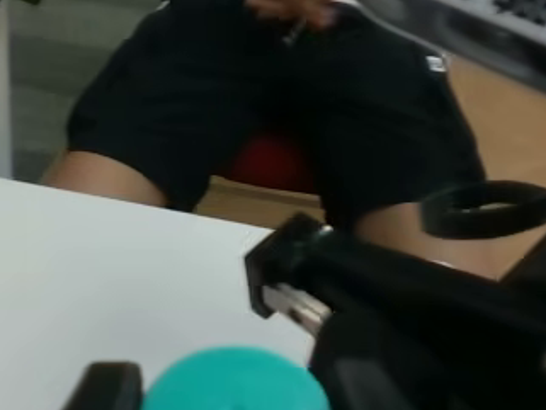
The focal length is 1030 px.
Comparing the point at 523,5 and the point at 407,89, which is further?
the point at 407,89

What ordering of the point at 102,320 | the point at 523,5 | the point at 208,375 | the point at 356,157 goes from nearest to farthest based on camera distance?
the point at 208,375, the point at 523,5, the point at 102,320, the point at 356,157

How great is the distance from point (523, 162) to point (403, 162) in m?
1.033

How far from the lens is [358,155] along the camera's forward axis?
41.94 inches

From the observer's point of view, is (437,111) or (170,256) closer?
(170,256)

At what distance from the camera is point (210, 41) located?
1.113 meters

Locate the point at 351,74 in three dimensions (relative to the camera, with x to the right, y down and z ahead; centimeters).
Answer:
(8.2, -13.7, 108.6)

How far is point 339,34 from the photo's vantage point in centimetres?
109.5

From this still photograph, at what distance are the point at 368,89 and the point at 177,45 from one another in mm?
214

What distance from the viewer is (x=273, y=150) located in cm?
117.2

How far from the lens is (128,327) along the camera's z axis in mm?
606

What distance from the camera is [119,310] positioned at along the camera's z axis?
2.021 feet

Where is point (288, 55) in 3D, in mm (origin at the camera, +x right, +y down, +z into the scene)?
(16, -160, 1103)

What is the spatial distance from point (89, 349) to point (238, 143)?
22.97 inches

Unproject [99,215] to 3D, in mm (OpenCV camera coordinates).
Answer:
(-117, 7, 693)

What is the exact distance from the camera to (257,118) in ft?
3.748

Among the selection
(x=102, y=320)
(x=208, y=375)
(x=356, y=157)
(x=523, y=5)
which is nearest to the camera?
(x=208, y=375)

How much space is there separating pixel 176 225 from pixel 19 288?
0.117 meters

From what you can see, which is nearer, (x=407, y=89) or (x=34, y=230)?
(x=34, y=230)

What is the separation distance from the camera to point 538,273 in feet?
0.673

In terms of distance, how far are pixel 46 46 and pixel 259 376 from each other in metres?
1.957

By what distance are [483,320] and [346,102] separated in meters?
0.894

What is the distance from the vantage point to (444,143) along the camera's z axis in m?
1.054
